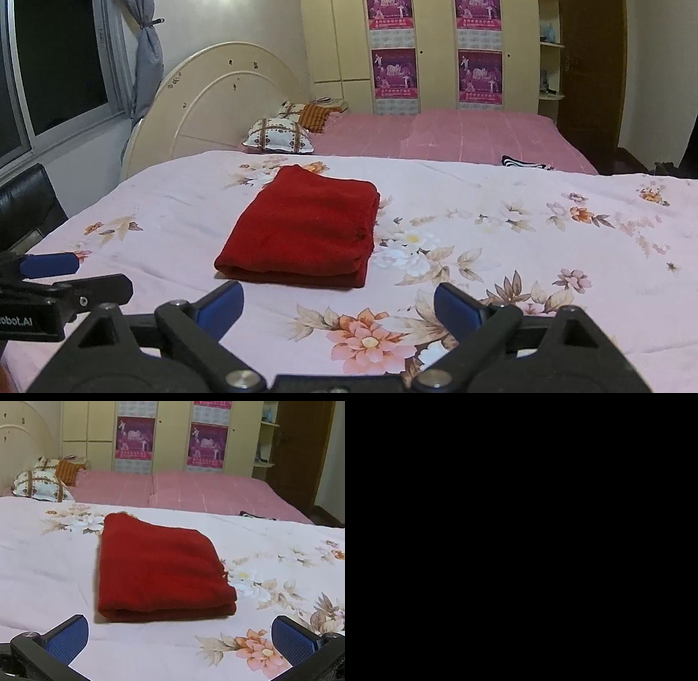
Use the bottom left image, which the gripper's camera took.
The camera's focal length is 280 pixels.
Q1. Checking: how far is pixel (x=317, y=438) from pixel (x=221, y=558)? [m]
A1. 3.54

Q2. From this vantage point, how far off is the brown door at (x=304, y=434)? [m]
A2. 3.26

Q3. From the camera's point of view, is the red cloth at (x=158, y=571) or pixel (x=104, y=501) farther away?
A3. pixel (x=104, y=501)

